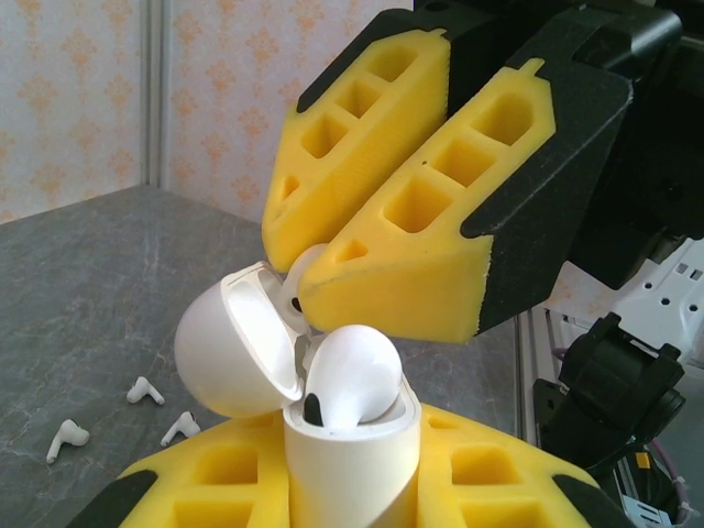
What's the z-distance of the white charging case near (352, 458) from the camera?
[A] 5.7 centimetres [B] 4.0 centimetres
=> [A] 5.7 centimetres
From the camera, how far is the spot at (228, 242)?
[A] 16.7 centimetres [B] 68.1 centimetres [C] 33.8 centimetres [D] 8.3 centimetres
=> [B] 68.1 centimetres
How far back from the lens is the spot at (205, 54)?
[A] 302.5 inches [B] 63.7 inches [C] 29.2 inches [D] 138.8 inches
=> [C] 29.2 inches
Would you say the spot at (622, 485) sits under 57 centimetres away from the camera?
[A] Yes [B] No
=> [A] Yes
